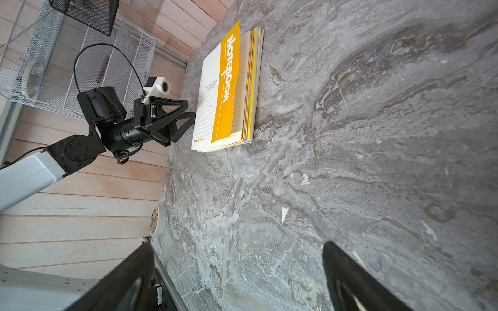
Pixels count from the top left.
The straight-line distance between the gripper tips and the notebook is 309 mm.
